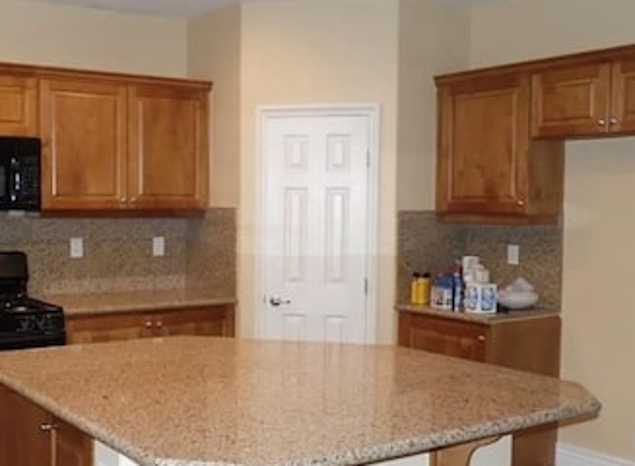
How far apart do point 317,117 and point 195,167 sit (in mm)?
809

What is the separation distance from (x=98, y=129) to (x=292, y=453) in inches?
126

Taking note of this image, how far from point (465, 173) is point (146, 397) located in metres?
2.97

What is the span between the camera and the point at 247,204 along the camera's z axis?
486cm

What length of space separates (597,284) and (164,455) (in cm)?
336

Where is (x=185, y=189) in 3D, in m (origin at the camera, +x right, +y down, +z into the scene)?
(-0.80, -0.27, 5.03)

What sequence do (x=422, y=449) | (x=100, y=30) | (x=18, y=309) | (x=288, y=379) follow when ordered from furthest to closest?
(x=100, y=30) → (x=18, y=309) → (x=288, y=379) → (x=422, y=449)

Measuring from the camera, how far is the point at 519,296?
475cm

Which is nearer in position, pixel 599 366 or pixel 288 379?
pixel 288 379

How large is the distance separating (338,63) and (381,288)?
1303 mm

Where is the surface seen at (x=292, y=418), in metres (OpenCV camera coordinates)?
(-0.07, 0.48, 2.17)

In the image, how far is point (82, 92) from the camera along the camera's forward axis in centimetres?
460

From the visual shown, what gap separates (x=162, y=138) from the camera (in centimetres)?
492

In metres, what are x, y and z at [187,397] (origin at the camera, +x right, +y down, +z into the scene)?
(-0.37, 0.47, 2.33)

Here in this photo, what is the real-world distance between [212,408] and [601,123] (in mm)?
2775

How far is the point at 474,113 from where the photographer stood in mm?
4807

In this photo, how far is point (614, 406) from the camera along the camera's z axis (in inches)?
181

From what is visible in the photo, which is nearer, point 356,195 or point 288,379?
point 288,379

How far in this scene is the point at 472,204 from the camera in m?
4.80

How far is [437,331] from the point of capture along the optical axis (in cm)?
465

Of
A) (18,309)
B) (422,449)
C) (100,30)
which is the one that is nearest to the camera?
(422,449)

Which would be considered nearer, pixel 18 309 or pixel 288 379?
pixel 288 379

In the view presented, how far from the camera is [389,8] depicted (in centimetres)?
479
